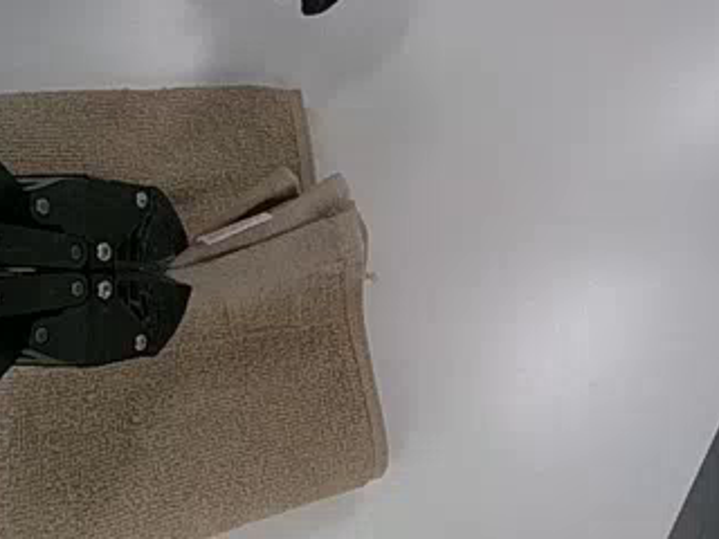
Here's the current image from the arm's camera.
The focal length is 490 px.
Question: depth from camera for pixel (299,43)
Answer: Around 30.2 cm.

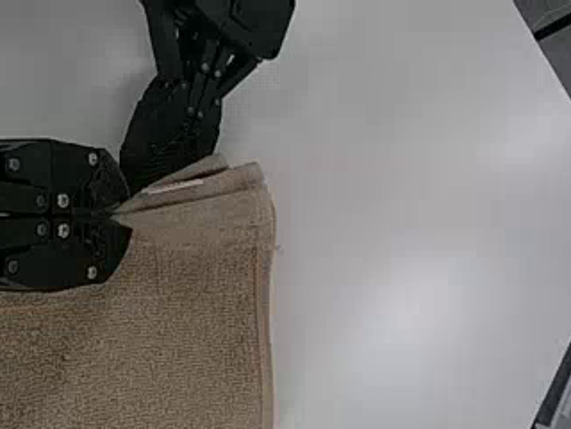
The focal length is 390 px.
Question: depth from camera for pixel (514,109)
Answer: Around 50.2 cm.

